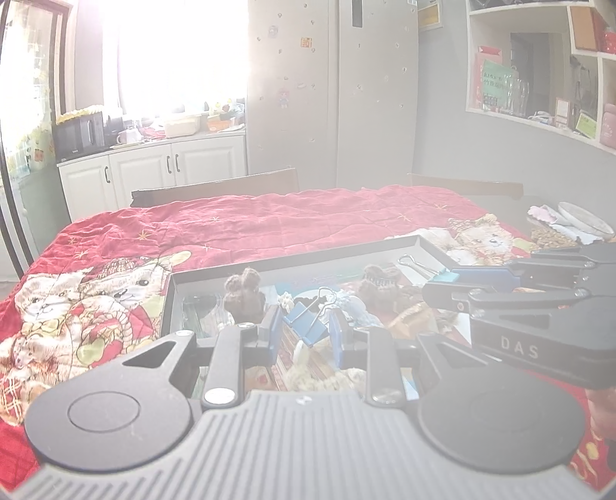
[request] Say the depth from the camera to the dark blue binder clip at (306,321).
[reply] 143 mm
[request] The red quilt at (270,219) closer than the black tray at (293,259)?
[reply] no
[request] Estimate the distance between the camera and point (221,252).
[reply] 398 mm
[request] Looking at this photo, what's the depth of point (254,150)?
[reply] 1318 mm
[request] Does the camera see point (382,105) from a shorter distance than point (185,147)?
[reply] yes
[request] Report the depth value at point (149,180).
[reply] 1574 mm
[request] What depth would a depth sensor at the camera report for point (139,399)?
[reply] 53 mm
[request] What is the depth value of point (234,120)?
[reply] 1636 mm
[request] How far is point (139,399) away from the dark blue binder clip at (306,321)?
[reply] 98 mm
